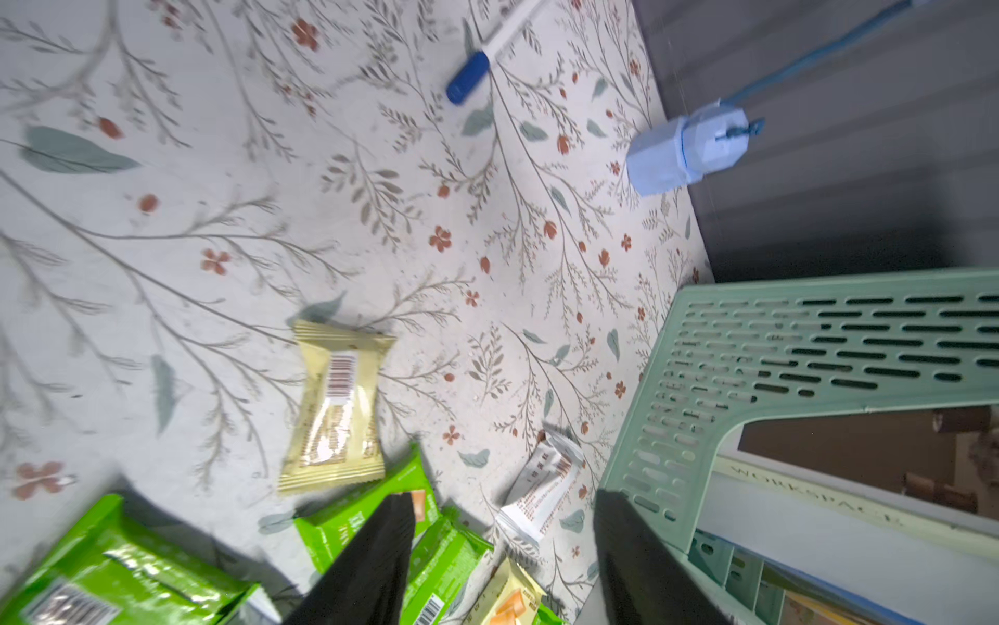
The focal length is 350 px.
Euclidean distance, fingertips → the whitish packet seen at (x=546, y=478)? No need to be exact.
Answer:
20 centimeters
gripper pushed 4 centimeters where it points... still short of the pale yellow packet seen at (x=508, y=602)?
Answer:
yep
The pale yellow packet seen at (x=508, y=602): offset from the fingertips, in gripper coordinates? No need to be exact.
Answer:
right by 1 centimeter, then down by 21 centimeters, then forward by 8 centimeters
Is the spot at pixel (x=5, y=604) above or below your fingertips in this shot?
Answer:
below
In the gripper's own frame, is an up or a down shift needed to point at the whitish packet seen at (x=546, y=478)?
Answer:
down
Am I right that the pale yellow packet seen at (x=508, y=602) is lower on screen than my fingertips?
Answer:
yep
